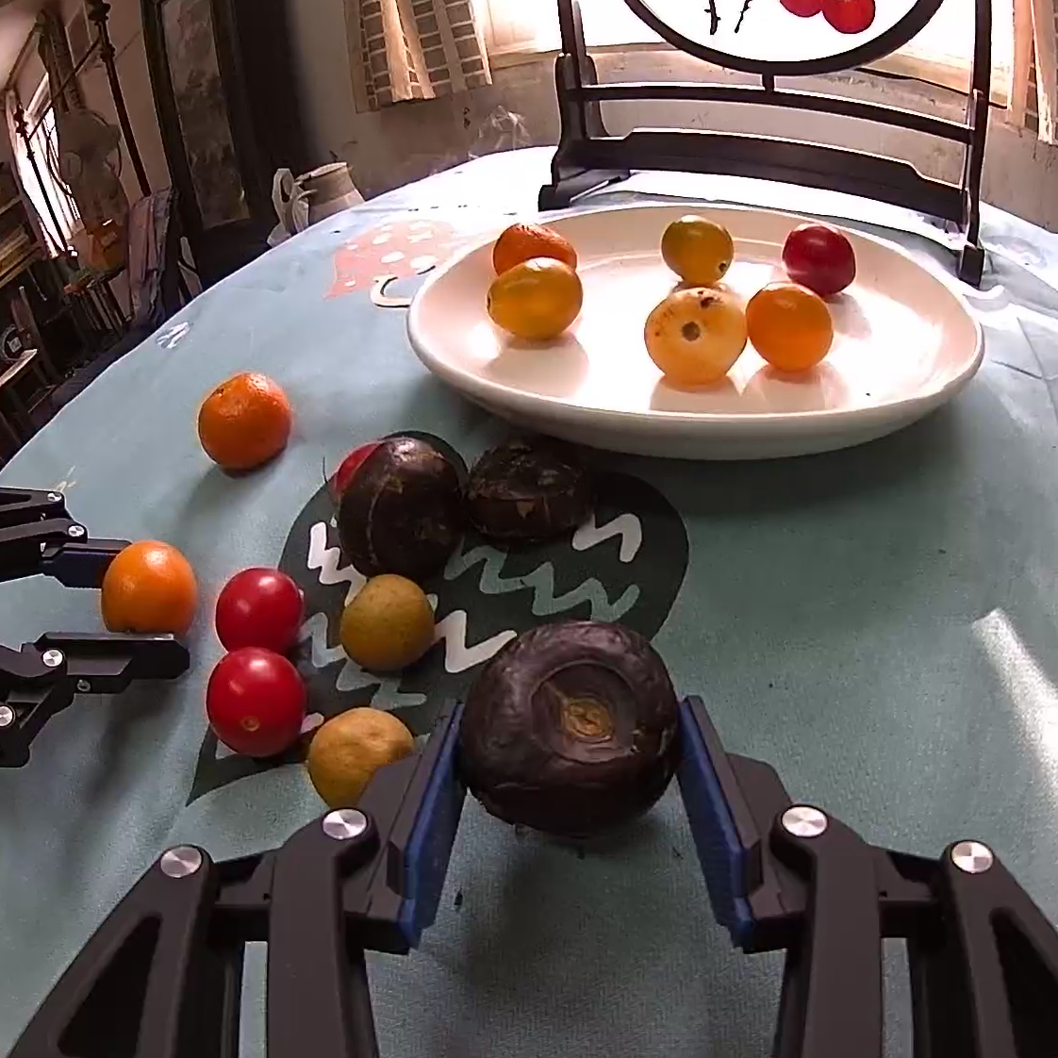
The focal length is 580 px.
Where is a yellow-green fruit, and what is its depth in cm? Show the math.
Position in the image: (388, 620)
Edges: (354, 597), (422, 653)
Apparent size = √((422 − 354)² + (653 − 597)²) = 88 px
Real size ≈ 2.4 cm
Depth = focal length × real size / apparent size = 580 × 2.4 / 88 = 15.8 cm
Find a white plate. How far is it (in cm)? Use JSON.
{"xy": [906, 349], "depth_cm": 21.8}
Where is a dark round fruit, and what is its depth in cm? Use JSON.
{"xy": [404, 498], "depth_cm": 15.7}
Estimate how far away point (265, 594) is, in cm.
15.6
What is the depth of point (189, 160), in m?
1.129
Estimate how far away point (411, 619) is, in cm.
14.8
